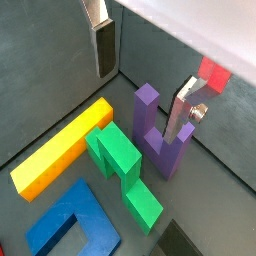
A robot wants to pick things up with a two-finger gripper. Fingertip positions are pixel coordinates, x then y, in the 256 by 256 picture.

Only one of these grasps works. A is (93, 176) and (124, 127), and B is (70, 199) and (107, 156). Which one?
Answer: A

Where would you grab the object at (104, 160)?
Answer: [[101, 182], [140, 147]]

